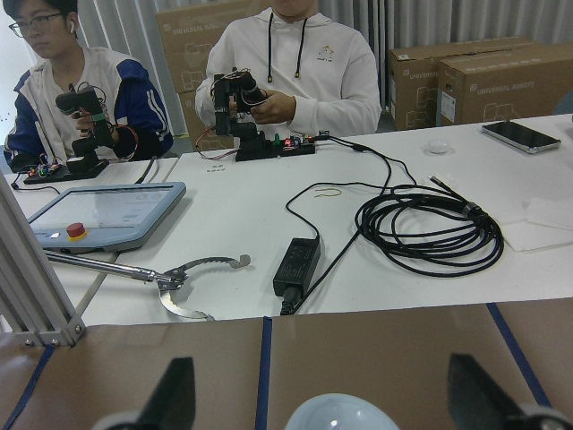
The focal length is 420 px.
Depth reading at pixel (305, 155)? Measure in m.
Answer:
Roughly 1.00 meters.
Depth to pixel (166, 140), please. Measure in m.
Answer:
Roughly 1.42 meters.
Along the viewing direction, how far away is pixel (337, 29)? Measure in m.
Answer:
Roughly 1.29 meters.
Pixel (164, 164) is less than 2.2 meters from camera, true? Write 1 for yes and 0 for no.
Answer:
1
